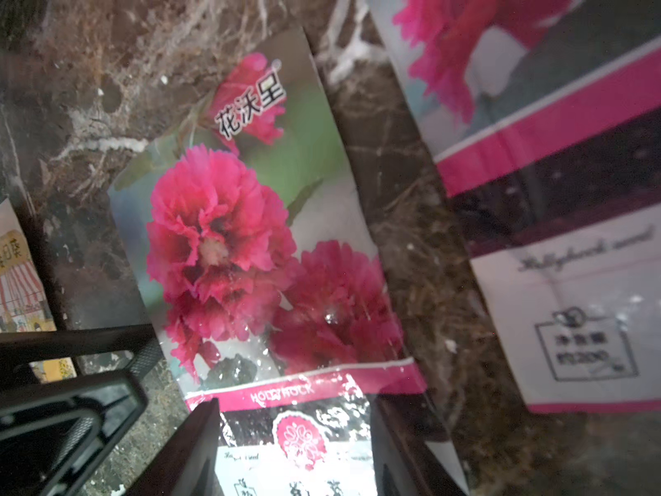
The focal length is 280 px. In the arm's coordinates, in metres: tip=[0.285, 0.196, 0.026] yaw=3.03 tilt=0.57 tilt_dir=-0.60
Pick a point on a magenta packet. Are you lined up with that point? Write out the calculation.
Magenta packet: at (244, 257)
Going straight down, the gripper lands at: (306, 397)
Error right in the picture ≈ -0.026 m
Error up in the picture ≈ 0.046 m
Picture right, in the arm's axes = (cos(yaw), sin(yaw)) = (cos(3.03), sin(3.03)) = (-0.994, 0.111)
Picture up, in the arm's axes = (-sin(yaw), cos(yaw)) = (-0.111, -0.994)
Move = error right · picture right + error up · picture up = -0.026 · (-0.994, 0.111) + 0.046 · (-0.111, -0.994) = (0.021, -0.049) m
New position = tip + move = (0.285, 0.196) + (0.021, -0.049) = (0.306, 0.147) m
Distance to move = √(0.021² + (-0.049)²) = 0.053 m
Lined up (within 0.02 m)? 0.053 ≥ 0.02, so no
